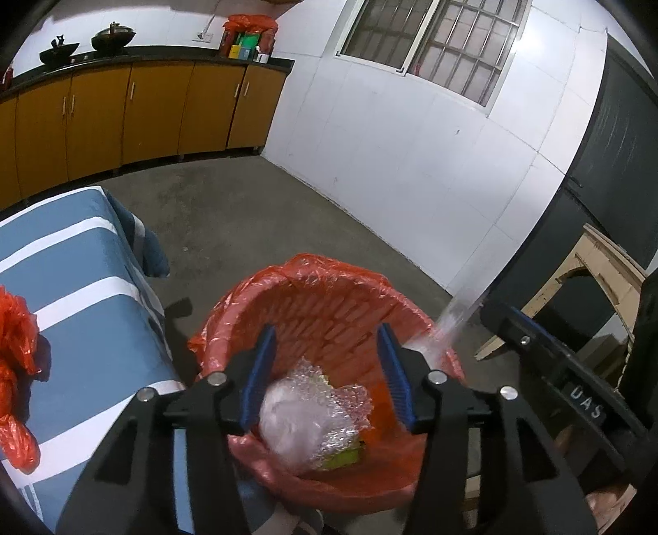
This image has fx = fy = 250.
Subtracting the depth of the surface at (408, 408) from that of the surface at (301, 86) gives 1399mm.
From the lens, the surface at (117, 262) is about 213mm away.
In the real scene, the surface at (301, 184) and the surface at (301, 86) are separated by 764mm, point to point.
